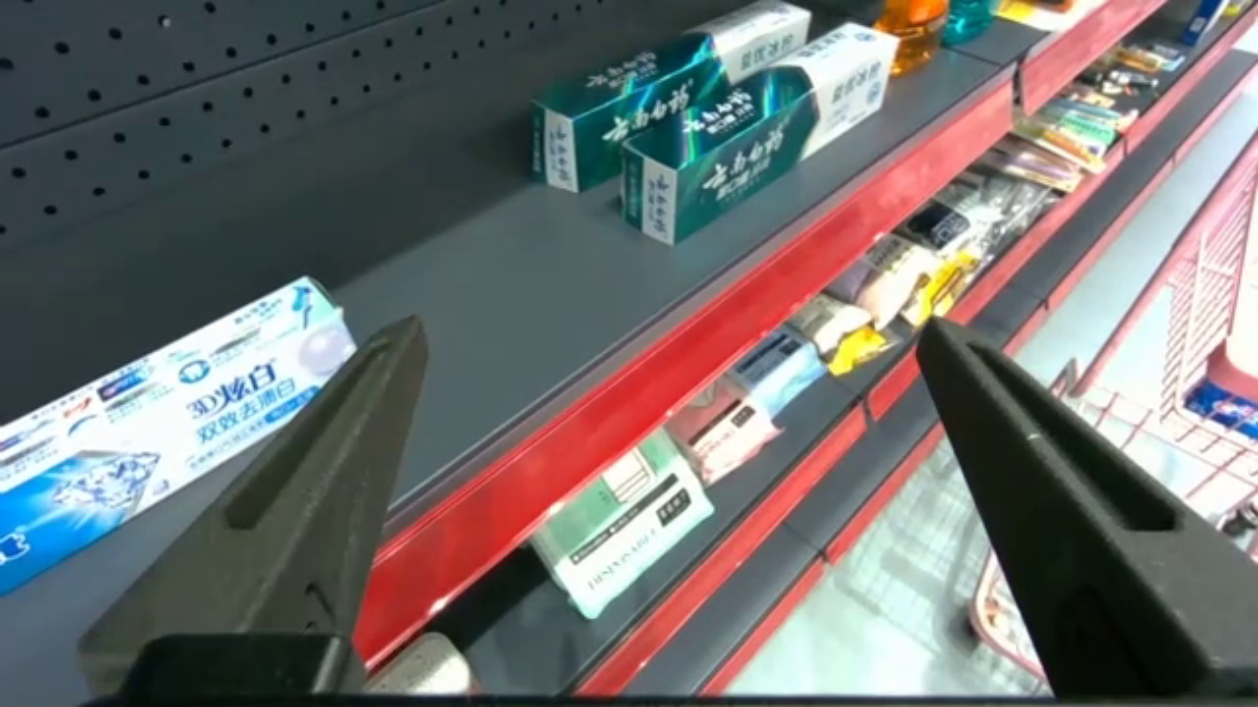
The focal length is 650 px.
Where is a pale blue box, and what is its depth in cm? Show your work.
Position in the image: (168, 417)
Endpoints: (121, 368), (190, 483)
Span in pixels = √((190 - 121)² + (483 - 368)²) = 134 px
Physical span ≈ 5.3 cm
Distance = focal length · physical span / span in pixels = 650 · 5.3 / 134 = 25.7 cm
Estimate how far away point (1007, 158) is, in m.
1.10
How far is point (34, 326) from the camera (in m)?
0.35
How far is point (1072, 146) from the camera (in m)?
1.11
